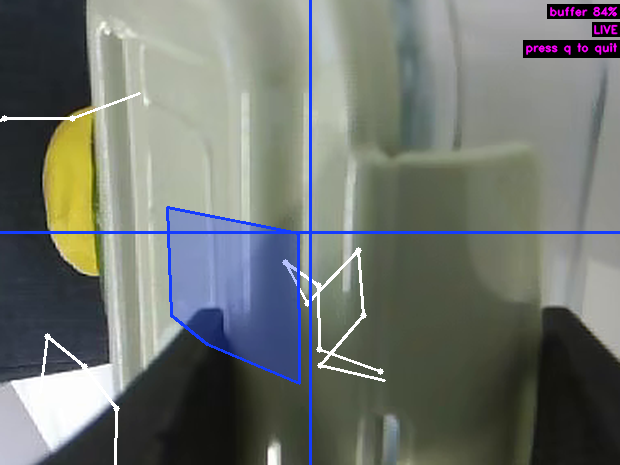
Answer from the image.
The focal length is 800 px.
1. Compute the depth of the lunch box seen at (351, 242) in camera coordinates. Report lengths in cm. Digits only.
9
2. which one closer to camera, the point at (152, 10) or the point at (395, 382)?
point at (395, 382)
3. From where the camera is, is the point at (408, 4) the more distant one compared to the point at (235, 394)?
no
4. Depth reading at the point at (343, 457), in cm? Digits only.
10
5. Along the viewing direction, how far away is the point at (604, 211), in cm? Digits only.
14
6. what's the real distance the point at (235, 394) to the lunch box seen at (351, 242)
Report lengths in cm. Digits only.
4
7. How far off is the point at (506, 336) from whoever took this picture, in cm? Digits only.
10
